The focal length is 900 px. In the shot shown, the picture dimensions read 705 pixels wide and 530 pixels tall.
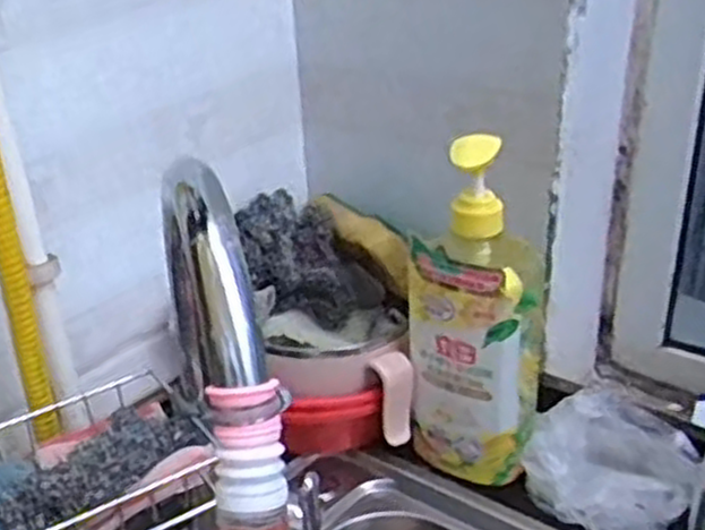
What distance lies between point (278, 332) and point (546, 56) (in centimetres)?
28.8

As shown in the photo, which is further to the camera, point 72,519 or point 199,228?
point 72,519

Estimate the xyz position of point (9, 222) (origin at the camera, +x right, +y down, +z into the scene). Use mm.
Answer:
(-210, -25, 543)

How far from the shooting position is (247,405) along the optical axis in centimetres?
35.5

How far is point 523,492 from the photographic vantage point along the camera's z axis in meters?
0.690

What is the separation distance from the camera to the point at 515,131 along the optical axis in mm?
711

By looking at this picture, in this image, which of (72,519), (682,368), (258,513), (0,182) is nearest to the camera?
(258,513)

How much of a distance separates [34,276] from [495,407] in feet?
1.133

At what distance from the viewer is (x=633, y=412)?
0.701 m

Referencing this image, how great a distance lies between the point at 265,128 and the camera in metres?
0.813

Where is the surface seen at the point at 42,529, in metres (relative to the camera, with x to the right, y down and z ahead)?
(-0.171, 0.145, 0.469)

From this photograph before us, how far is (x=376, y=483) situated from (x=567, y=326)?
256mm

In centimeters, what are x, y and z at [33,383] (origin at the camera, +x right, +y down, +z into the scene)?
(-21.5, 8.0, 58.7)

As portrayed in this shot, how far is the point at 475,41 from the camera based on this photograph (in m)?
0.704

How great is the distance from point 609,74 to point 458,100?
112 millimetres

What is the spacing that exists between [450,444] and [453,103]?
0.269 metres

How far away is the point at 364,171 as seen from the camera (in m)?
0.823

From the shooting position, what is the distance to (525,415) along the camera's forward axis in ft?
2.309

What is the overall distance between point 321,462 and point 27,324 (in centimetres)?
28.0

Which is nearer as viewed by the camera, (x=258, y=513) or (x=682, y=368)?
(x=258, y=513)

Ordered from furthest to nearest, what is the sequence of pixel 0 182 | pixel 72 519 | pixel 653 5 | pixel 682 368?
pixel 682 368 → pixel 653 5 → pixel 0 182 → pixel 72 519

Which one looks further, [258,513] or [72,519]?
[72,519]

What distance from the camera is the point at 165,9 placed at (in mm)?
693
